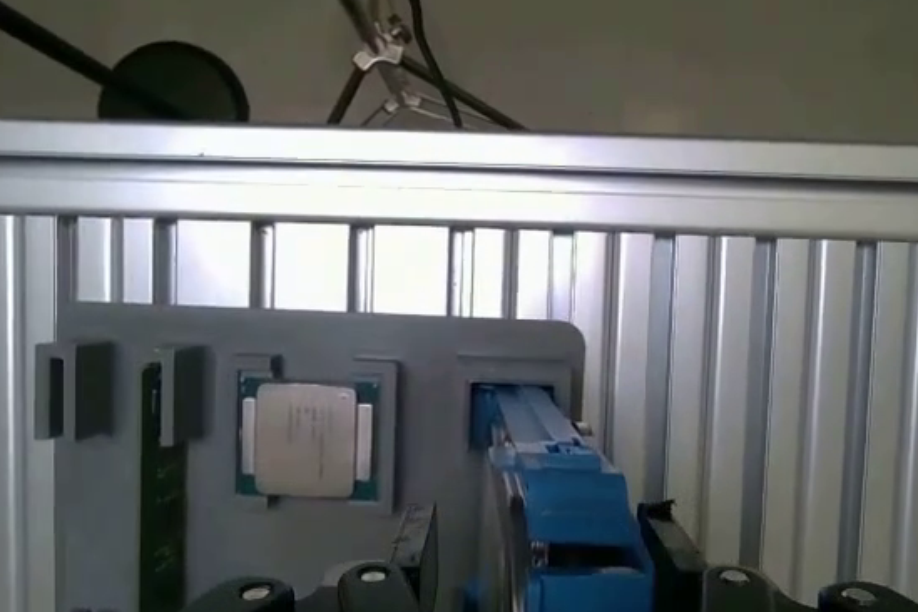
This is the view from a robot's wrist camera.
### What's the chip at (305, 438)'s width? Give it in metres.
0.051 metres

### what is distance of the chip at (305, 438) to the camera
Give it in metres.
0.244 metres

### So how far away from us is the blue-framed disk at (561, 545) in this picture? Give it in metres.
0.115 metres

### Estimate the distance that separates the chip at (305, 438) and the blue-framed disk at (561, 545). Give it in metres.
0.151 metres

